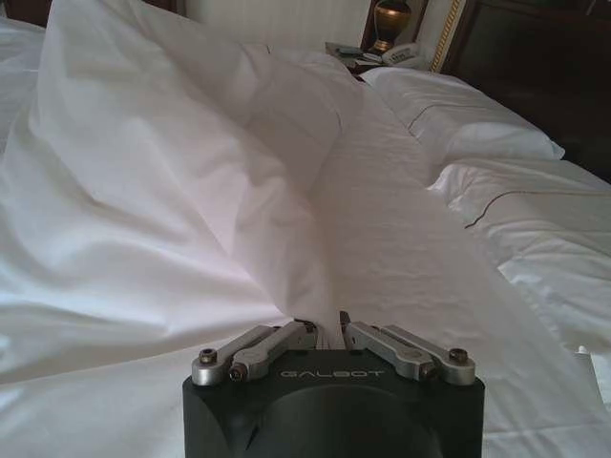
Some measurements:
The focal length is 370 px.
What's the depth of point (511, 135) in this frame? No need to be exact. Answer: 1068 millimeters
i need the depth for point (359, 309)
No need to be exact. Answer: 565 millimeters
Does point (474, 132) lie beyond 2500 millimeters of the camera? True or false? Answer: false
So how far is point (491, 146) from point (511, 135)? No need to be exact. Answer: 73 millimeters
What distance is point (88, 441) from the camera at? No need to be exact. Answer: 324 millimeters
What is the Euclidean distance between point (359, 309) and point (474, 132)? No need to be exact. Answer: 760 millimeters
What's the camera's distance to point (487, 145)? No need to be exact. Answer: 1057 millimeters
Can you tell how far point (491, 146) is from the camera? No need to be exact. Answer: 1056 millimeters
